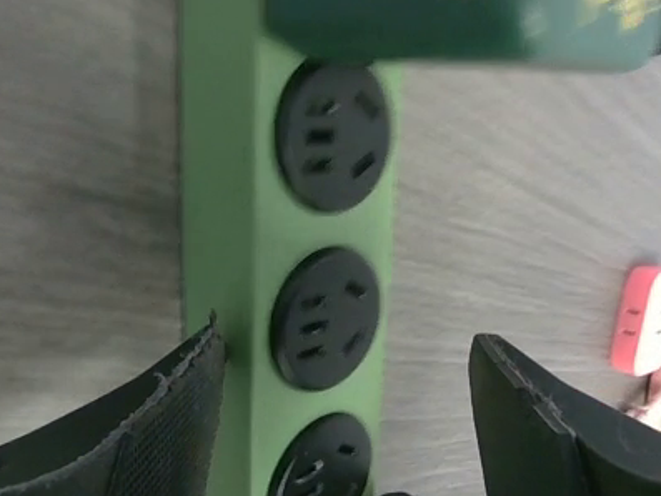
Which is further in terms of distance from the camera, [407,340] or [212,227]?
[407,340]

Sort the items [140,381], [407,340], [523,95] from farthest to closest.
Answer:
[523,95] > [407,340] > [140,381]

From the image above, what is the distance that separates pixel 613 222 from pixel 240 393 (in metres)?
0.265

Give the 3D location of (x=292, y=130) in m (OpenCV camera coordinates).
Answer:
(-0.008, -0.024, 0.138)

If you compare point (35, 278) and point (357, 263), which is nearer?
point (35, 278)

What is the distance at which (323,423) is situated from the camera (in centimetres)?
16.5

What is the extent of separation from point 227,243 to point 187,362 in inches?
1.37

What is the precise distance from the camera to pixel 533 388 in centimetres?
10.2

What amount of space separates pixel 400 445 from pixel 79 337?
0.139 meters

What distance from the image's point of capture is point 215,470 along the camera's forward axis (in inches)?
6.36

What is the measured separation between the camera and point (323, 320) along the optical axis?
0.156 metres

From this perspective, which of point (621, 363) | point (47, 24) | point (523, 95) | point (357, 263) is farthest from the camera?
point (621, 363)

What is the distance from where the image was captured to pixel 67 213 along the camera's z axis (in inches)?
5.57

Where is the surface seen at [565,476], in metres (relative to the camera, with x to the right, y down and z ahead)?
(0.030, 0.029, 0.081)

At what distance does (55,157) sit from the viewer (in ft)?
0.451

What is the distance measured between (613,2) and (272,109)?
0.221 feet

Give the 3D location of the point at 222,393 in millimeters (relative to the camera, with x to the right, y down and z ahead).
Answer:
(-25, 34, 152)

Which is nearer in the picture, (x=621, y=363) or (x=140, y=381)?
(x=140, y=381)

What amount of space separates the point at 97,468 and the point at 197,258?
0.083m

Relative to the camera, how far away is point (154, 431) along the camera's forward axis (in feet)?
0.314

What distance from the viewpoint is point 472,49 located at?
0.099 meters

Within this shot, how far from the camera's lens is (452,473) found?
27.7 centimetres
